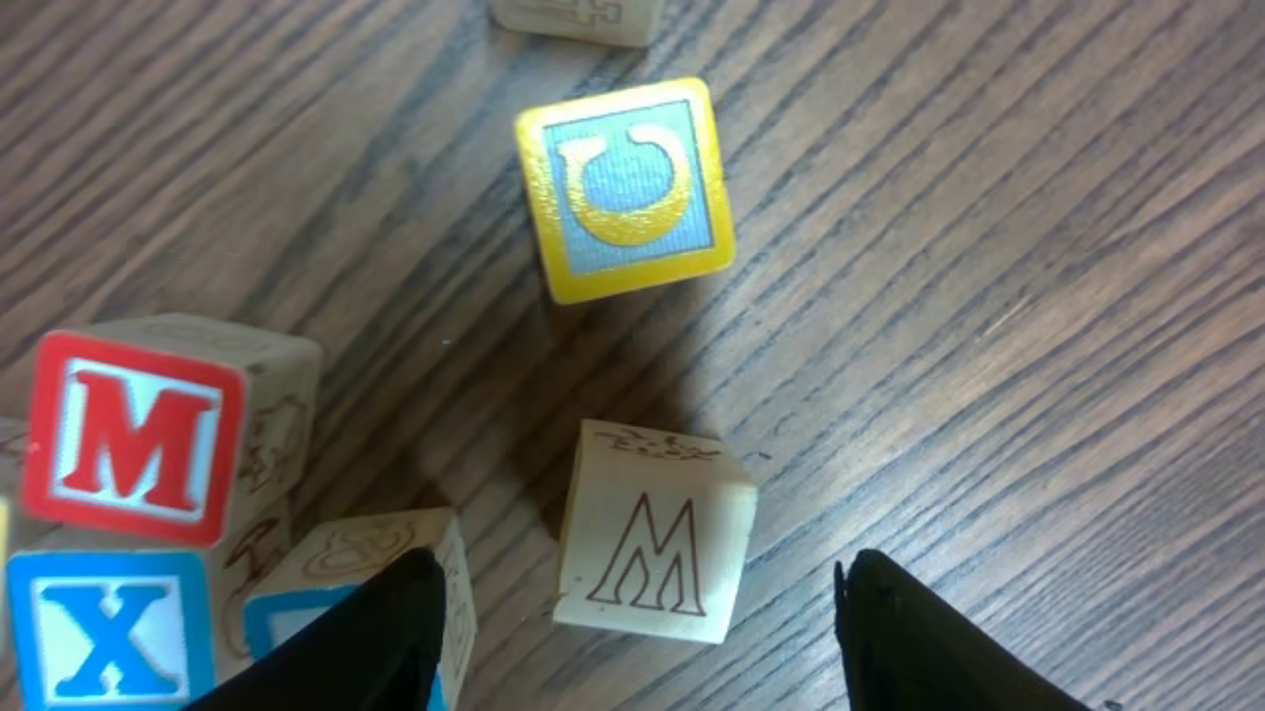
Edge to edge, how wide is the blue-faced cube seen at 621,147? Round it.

3 centimeters

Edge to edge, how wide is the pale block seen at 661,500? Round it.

3 centimeters

